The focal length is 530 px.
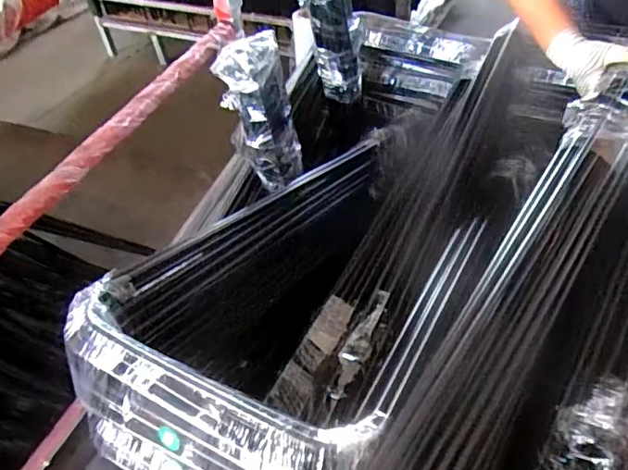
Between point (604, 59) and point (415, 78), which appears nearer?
point (604, 59)

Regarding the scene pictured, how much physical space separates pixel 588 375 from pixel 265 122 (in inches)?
21.87

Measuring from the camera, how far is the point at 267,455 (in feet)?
1.407

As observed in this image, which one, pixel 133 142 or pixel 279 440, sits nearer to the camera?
pixel 279 440

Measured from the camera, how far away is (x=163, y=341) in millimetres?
682

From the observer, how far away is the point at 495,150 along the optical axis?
106.8 cm

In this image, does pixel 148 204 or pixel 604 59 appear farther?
pixel 148 204

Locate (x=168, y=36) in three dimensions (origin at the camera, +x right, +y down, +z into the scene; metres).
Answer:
(-0.719, -0.980, 2.616)

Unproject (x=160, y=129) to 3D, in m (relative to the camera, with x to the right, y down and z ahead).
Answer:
(-0.547, -0.379, 1.894)

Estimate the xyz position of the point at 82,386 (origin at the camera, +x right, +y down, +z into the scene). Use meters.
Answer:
(-0.230, 0.151, 0.529)

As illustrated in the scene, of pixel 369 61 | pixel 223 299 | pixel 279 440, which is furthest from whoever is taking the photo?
pixel 369 61

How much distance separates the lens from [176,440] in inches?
18.87

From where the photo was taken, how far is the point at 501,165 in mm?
919

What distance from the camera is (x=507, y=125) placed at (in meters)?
1.067

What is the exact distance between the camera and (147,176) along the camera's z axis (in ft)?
6.437

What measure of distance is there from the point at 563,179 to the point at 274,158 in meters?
0.420

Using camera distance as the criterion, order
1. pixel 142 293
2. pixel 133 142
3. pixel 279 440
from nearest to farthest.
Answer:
pixel 279 440 → pixel 142 293 → pixel 133 142

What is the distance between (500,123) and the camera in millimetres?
1064

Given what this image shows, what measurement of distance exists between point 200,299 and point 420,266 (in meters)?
0.313

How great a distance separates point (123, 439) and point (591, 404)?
0.532 meters

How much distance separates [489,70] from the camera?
2.996 feet

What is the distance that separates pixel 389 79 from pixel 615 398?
0.819m

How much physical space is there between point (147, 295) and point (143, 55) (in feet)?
7.844
